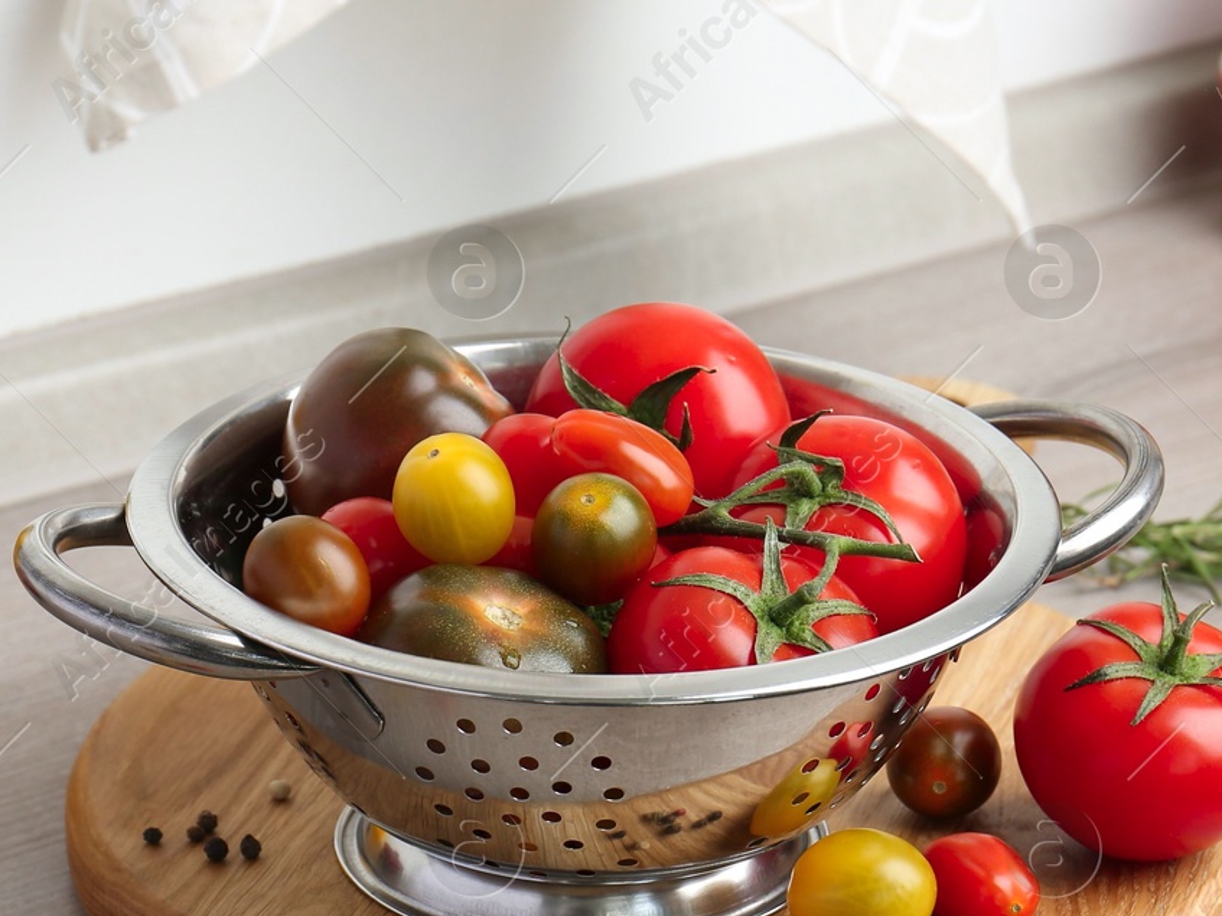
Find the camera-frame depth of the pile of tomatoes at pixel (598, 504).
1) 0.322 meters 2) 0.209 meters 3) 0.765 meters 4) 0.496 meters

3)

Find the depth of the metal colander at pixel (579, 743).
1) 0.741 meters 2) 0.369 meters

1)

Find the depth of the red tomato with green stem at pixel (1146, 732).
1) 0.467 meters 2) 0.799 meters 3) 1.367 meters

2)

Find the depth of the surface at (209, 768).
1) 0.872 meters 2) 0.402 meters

1)

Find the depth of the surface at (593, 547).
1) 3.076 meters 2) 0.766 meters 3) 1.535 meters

2)

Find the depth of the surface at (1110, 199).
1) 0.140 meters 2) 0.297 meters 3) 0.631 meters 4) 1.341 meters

4)

